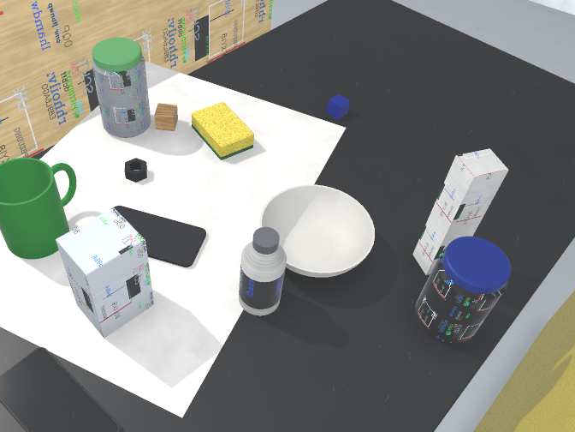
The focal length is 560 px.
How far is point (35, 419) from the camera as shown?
58.8 cm

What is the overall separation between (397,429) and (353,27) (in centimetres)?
85.4

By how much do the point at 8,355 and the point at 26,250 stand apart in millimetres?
141

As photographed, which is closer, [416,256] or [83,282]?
[83,282]

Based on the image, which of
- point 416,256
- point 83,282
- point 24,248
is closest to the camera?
point 83,282

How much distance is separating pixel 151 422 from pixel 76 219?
0.32 meters

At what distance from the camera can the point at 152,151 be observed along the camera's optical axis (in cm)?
89.2

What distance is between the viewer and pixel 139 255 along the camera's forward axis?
0.62 meters

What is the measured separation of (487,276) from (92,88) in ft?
3.08

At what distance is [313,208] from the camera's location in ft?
2.69

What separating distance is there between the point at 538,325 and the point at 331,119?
908mm

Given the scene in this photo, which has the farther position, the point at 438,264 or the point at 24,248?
the point at 24,248

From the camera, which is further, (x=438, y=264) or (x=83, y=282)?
(x=438, y=264)

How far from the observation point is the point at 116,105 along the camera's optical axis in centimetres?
84.9

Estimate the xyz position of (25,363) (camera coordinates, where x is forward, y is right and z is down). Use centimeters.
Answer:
(62.8, -30.0, 16.8)

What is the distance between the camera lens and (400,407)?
65.3 centimetres

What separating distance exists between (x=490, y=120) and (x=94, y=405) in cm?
80.7

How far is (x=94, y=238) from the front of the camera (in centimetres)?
60.1

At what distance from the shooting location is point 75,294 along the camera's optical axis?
664 mm

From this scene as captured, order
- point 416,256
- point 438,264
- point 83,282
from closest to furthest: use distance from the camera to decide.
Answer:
point 83,282 < point 438,264 < point 416,256

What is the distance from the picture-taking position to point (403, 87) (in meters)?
1.07

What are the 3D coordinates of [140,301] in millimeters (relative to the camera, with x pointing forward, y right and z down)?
(677, -179, 104)

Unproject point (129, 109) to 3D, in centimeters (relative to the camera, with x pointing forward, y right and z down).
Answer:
(86.0, -24.4, -16.5)
